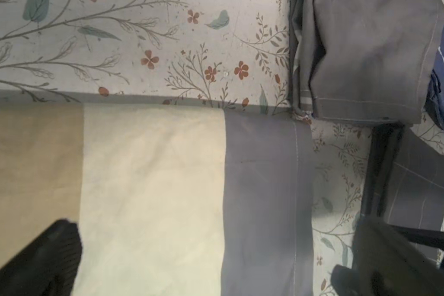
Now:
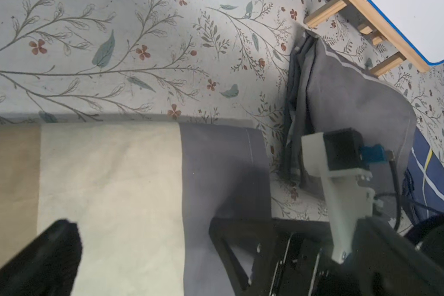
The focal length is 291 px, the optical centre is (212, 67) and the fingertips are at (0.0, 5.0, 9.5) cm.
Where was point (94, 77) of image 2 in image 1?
[30, 37]
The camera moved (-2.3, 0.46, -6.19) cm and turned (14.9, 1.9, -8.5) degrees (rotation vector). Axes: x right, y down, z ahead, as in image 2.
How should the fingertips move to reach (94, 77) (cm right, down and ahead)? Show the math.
In image 1: (30, 37)
Lens distortion: small
Without the rotation = (30, 37) rotated by (-14.9, -1.9, 8.5) degrees = (18, 85)
Disparity in x = 18 - 94 = -76 px
Pixels from centre = 18 - 212 = -194 px
Depth = (focal length * move right - pixels from centre * move ahead) / disparity = (291 * (-2.3) - (-194) * (-6.19)) / (-76) = (-669.3 - 1200.86) / (-76) = -1870.16 / (-76) = 24.6 cm
Right of the camera = (x - centre x) * depth / focal length = (94 - 212) * 24.6 / 291 = -10.0 cm
Down from the camera = (y - centre y) * depth / focal length = (77 - 67) * 24.6 / 291 = 0.8 cm
Offset = (right, down, depth) - fingertips = (-10.0, 0.8, 24.6) - (0.0, 5.0, 9.5) = (-10.0, -4.2, 15.1) cm
Between the fingers? no
